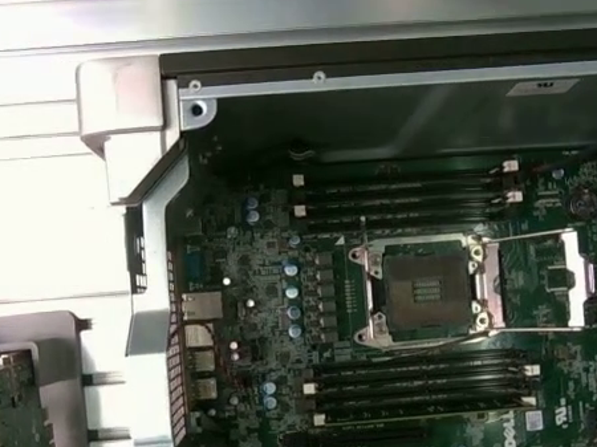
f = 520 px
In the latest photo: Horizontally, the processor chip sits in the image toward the right.
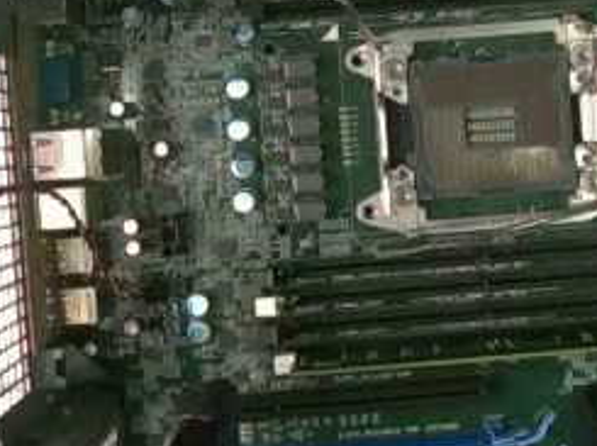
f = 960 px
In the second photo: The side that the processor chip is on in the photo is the right.
